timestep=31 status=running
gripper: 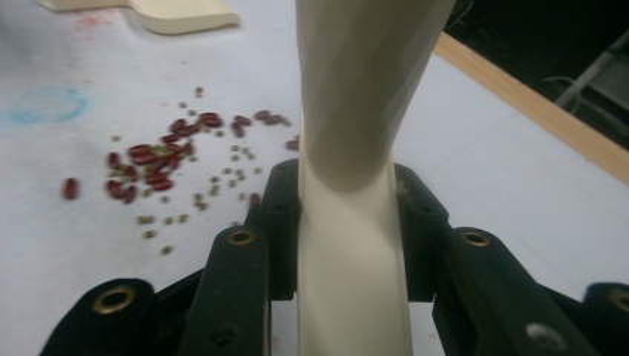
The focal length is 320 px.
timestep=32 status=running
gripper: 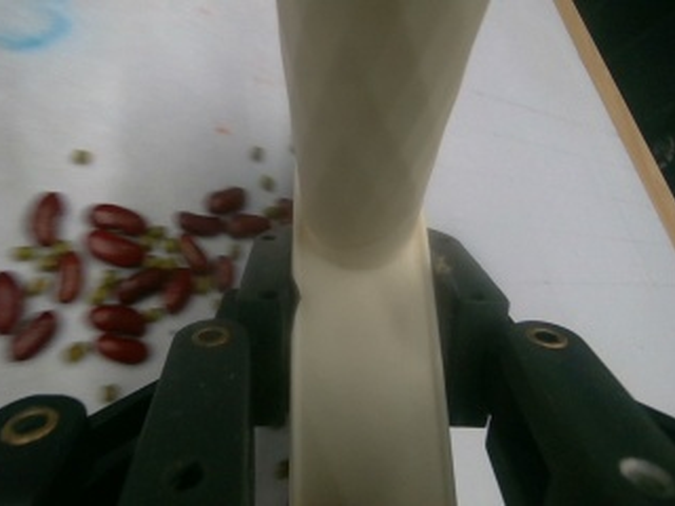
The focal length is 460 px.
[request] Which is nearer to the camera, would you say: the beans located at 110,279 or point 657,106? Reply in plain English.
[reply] In the depth comparison of the beans located at 110,279 and point 657,106, the closer one is the beans located at 110,279.
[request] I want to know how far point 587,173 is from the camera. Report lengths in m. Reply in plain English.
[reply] From where the picture was taken, point 587,173 is about 0.302 m away.
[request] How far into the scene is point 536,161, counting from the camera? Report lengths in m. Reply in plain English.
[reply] The estimated depth of point 536,161 from the camera is 0.276 m.
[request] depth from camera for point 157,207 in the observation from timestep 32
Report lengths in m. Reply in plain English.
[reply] Seen from the camera, point 157,207 in the observation from timestep 32 lies at a depth of 0.142 m.
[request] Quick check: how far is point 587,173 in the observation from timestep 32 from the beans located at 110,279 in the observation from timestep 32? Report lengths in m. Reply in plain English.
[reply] The 3D distance between point 587,173 in the observation from timestep 32 and the beans located at 110,279 in the observation from timestep 32 comes to 0.292 m.
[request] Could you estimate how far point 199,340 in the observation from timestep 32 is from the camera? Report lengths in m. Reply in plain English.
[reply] The depth at point 199,340 in the observation from timestep 32 is 0.072 m.
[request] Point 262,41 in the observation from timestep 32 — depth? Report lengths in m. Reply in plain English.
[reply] The distance between the lens and point 262,41 in the observation from timestep 32 is 0.199 m.
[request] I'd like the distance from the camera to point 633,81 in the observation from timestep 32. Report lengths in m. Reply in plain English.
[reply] Measured from the camera, point 633,81 in the observation from timestep 32 is 1.305 m away.
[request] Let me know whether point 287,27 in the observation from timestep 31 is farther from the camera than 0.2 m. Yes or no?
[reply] Yes.
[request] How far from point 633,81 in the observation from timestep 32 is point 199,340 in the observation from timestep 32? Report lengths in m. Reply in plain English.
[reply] From point 199,340 in the observation from timestep 32 to point 633,81 in the observation from timestep 32 it is 1.574 m.
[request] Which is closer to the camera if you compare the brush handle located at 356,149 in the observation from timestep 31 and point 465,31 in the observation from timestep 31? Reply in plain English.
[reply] Comparing the brush handle located at 356,149 in the observation from timestep 31 with point 465,31 in the observation from timestep 31, the nearer to the camera is the brush handle located at 356,149 in the observation from timestep 31.
